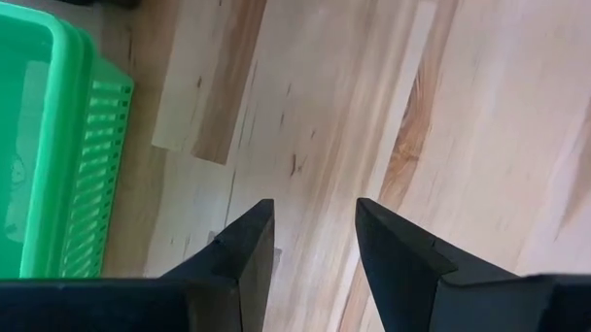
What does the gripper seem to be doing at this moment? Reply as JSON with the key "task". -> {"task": "hovering over the work area without holding anything"}
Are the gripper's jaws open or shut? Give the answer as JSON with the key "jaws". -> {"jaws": "open"}
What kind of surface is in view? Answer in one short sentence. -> It is a light wooden surface with visible grain and darker streaks.
Sideways distance, fingertips to the green baskets near (46,157)? In millimeters, please. -> 98 millimeters to the left
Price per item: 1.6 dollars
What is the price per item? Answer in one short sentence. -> The price per item is 1.6 dollars.
